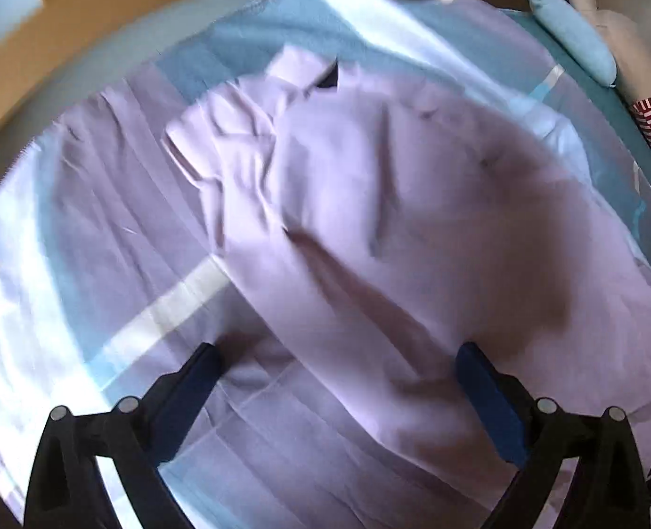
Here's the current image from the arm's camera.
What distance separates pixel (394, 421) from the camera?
Estimated at 0.10 m.
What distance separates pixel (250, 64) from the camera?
Estimated at 0.16 m.
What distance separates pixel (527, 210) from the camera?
Estimated at 0.12 m.
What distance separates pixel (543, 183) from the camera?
Estimated at 0.12 m.
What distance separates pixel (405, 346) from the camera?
Estimated at 0.11 m.
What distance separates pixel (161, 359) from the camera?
Estimated at 0.10 m.
